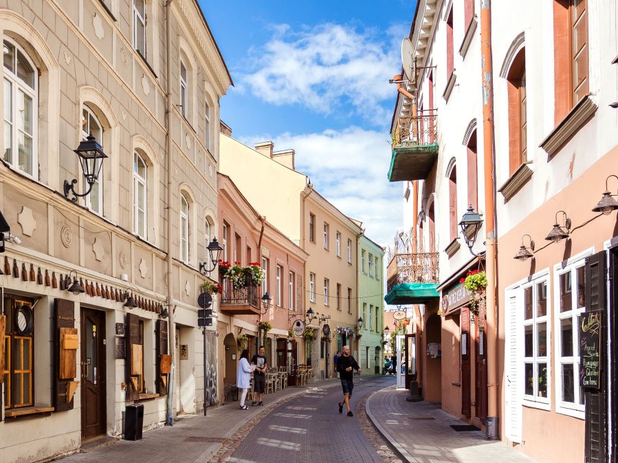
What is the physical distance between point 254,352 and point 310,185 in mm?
11538

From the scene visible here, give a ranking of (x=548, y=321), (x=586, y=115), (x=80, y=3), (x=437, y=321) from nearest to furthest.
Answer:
(x=586, y=115) < (x=548, y=321) < (x=80, y=3) < (x=437, y=321)

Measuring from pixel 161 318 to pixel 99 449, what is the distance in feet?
15.5

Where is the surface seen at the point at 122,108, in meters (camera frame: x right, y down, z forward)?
(-3.29, -2.17, 13.75)

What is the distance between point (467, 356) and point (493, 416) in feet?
11.7

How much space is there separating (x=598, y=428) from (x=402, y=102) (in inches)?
744

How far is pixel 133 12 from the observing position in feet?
48.8

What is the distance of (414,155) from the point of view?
792 inches

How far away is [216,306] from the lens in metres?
22.2

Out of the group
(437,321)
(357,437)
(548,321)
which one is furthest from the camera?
(437,321)

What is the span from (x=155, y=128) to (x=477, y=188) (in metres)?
6.58

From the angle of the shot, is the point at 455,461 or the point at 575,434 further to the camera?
the point at 455,461

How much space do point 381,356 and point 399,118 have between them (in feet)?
125

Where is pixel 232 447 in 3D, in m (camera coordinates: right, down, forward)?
(-1.23, 3.46, 12.46)

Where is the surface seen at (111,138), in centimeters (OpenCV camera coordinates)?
(-334, -157, 1314)

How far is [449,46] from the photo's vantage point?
60.0 ft

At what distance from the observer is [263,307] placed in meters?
26.6

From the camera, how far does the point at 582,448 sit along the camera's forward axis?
8515 millimetres

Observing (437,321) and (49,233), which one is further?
(437,321)

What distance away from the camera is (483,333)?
14.0m

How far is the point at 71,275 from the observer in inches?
431

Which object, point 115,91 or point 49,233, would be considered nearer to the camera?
point 49,233

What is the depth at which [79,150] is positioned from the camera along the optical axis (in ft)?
35.6
